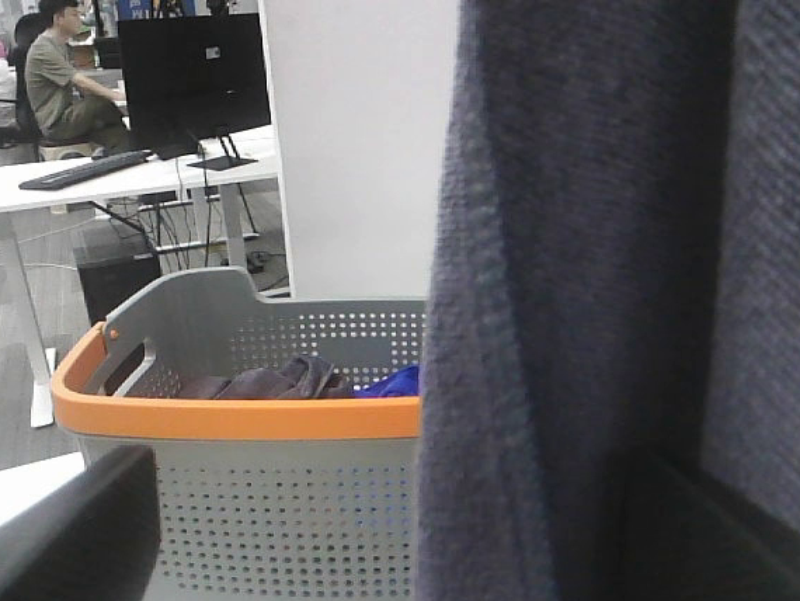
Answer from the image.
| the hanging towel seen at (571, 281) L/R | right |
